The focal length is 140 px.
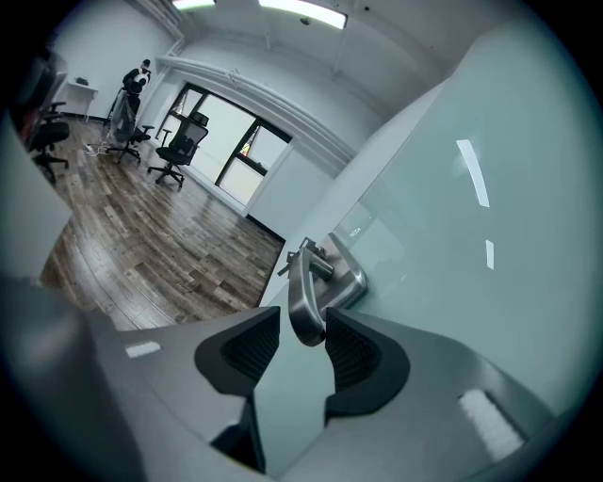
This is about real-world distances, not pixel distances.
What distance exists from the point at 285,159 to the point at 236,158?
94.9cm

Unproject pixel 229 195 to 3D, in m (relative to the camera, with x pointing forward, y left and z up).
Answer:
(2.475, 1.394, 0.807)

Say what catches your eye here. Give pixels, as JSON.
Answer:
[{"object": "door handle", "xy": [304, 302]}]

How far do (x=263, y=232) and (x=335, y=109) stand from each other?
2.409 metres

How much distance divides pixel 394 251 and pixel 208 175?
3.201 m

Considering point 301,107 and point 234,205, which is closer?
point 301,107

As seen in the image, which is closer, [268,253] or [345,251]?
[345,251]

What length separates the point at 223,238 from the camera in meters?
1.656

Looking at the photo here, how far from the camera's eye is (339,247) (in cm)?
20.8

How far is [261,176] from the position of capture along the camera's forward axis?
7.851ft

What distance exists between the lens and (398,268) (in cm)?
13.3

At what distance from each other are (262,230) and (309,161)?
1.442m

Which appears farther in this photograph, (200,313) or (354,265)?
(200,313)

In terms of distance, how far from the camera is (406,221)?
157mm

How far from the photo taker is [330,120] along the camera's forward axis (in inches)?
72.40

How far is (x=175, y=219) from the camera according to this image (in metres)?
1.255

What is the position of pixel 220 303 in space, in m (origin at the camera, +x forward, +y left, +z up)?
(0.998, 0.661, -0.536)

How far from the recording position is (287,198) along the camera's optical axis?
2.355m
